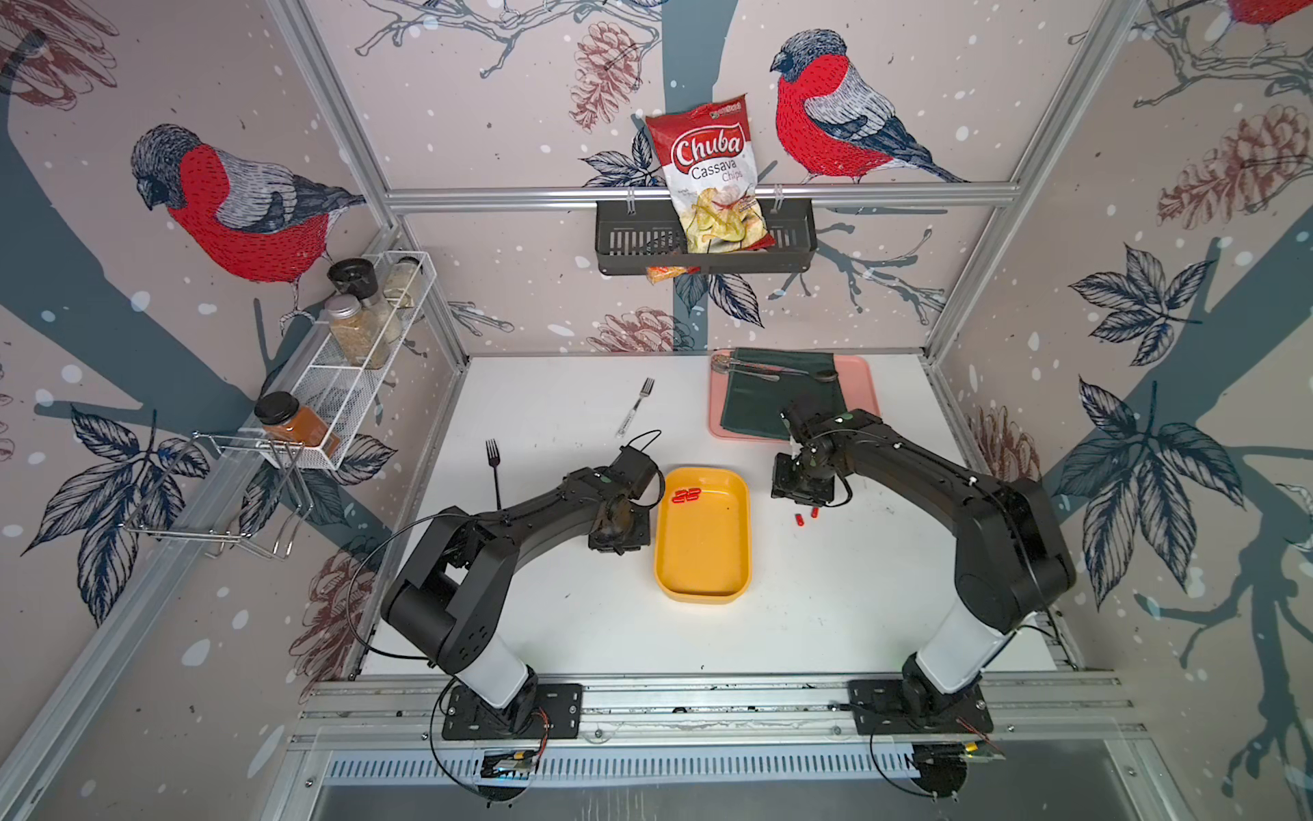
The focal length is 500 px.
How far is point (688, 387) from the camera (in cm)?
116.8
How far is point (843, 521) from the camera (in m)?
0.949
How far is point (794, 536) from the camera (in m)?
0.930
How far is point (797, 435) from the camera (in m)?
0.763
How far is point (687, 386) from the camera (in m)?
1.170
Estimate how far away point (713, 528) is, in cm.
93.2
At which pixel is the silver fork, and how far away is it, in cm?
(647, 389), 115.8 cm
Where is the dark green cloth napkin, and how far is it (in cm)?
(766, 408), 111.9 cm
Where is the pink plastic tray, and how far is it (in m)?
(857, 375), 1.179 m
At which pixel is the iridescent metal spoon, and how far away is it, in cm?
(725, 365), 120.5 cm
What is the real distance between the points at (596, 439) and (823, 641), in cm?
57.7
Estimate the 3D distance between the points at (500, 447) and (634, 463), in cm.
44.4
